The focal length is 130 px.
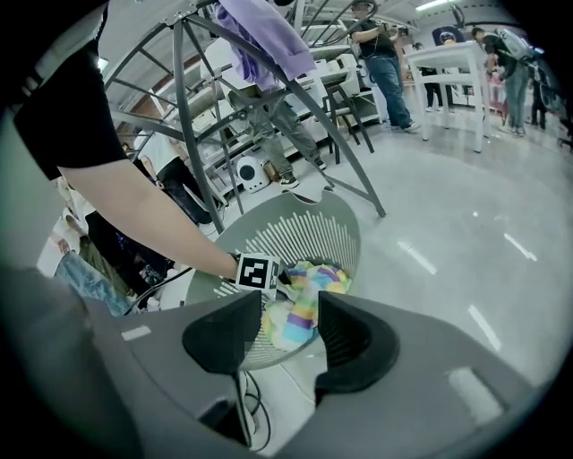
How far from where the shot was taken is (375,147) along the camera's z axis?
108.3 centimetres

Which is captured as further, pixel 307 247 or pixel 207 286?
pixel 307 247

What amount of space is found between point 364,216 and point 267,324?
0.556m

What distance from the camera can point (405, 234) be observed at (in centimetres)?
40.3

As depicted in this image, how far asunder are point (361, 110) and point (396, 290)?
3.074 m

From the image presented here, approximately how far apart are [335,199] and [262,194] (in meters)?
1.227

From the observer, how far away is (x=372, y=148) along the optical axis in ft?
3.219

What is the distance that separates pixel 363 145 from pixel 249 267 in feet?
5.364

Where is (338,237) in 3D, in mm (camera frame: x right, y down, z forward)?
(114, 26, 300)

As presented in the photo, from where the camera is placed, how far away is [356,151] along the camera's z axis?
46.88 inches

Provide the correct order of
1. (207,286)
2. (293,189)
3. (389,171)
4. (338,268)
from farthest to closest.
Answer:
(293,189)
(389,171)
(338,268)
(207,286)

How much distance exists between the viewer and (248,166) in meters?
1.362

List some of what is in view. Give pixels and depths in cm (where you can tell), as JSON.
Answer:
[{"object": "cloth", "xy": [300, 305], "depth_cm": 30.8}, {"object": "white table", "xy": [448, 63]}, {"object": "basket", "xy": [304, 233], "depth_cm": 38.8}]

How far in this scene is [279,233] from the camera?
396 millimetres

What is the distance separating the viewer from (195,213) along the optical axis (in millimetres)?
1387

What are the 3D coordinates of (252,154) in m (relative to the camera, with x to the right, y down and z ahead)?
(-0.453, -0.870, 1.523)

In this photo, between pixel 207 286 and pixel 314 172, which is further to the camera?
pixel 314 172

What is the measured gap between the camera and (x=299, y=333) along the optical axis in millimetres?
258
